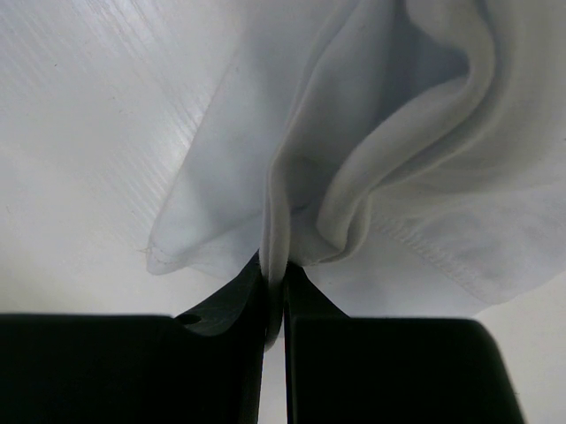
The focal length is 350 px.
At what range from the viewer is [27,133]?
0.478 feet

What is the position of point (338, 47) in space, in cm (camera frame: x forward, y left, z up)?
(11.3, -1.5, 5.3)

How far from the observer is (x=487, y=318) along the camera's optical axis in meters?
0.22

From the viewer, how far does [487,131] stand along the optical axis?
0.396ft

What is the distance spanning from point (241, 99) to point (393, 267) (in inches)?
4.49

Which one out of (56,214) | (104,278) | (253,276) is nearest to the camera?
(253,276)

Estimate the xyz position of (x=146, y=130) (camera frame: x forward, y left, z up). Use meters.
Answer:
(0.144, 0.060, 0.033)

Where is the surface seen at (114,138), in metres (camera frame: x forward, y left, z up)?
(0.146, 0.075, 0.030)

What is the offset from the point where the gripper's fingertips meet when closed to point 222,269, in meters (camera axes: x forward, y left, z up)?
(0.043, 0.032, -0.014)

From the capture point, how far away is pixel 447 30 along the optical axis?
0.357ft

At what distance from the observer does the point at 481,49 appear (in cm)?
10.9

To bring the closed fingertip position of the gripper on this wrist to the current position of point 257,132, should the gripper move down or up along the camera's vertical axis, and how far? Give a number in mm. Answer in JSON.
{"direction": "up", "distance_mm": 49}

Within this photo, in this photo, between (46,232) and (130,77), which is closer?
(130,77)

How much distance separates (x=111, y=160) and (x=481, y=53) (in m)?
0.15

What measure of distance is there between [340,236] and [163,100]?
0.297ft

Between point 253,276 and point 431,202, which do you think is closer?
point 253,276

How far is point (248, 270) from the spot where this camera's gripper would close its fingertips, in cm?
3.8

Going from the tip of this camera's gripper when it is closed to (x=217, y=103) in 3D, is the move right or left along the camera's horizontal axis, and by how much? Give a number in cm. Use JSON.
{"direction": "left", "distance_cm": 2.2}

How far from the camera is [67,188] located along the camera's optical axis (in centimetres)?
16.4

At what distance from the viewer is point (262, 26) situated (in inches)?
4.56

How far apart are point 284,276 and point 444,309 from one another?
14.1cm

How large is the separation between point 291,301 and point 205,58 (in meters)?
0.09

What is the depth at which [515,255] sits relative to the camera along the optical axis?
0.17m

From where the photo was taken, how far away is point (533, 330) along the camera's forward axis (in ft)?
0.77

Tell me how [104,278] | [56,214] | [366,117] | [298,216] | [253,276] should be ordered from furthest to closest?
[104,278] → [56,214] → [298,216] → [366,117] → [253,276]

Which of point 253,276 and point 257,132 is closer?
point 253,276
